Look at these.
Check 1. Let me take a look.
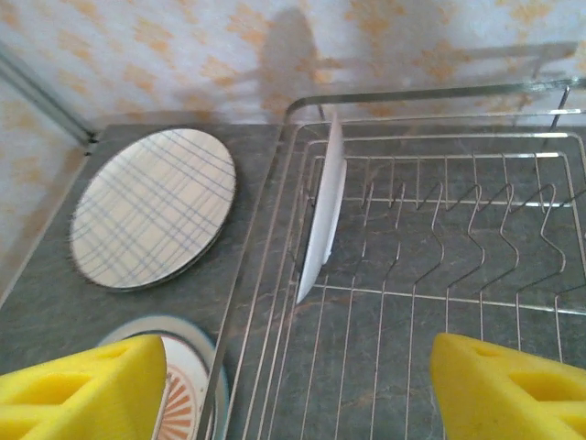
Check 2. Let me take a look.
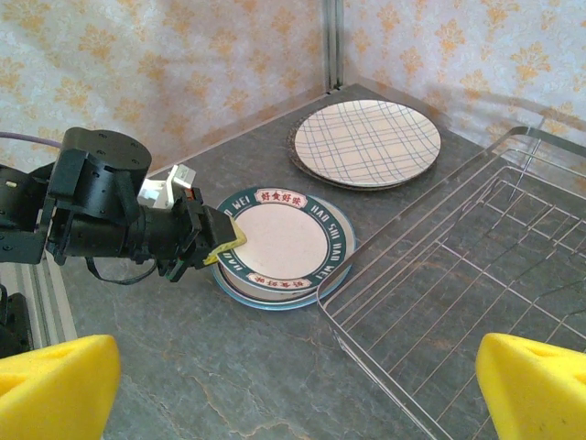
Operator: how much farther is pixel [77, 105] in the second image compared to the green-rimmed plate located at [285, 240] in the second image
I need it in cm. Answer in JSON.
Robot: {"result_cm": 12.8}
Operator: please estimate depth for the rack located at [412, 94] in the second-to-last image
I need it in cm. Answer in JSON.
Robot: {"result_cm": 36.8}
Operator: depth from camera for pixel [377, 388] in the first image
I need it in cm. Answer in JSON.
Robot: {"result_cm": 34.4}
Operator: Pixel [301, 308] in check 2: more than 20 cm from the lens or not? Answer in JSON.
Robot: {"result": true}
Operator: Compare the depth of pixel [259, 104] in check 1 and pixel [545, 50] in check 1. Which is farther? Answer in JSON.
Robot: {"result": "pixel [259, 104] in check 1"}
